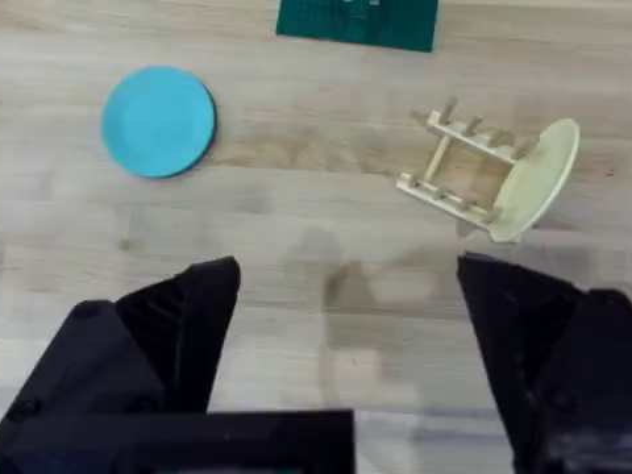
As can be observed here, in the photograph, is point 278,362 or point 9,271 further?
point 9,271

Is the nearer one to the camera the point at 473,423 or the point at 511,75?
the point at 473,423

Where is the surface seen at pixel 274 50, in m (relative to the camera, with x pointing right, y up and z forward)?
(-0.042, 0.191, 0.495)

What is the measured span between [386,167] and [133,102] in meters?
0.265

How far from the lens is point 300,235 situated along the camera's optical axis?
47.2 centimetres

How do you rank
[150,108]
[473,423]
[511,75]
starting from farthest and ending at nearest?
[150,108]
[511,75]
[473,423]

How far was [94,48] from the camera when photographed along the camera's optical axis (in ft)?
1.690

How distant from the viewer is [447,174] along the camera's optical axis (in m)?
0.462

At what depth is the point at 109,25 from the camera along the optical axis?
20.32 inches

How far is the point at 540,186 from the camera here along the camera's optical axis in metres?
0.364

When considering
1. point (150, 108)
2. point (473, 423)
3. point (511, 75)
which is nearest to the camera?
point (473, 423)

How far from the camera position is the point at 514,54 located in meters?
0.469

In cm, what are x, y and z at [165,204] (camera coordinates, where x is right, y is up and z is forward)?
(-14.9, 3.2, 48.9)

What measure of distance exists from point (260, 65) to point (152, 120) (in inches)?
4.83

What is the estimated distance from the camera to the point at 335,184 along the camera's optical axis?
1.554 feet

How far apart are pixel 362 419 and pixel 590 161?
329mm

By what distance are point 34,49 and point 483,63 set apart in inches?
18.35

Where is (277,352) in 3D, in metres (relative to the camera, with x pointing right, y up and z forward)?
(-0.036, -0.109, 0.462)

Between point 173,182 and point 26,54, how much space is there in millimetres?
213

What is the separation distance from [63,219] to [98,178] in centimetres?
5.3

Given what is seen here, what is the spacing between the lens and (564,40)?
465 mm

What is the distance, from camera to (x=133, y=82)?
49.9 centimetres
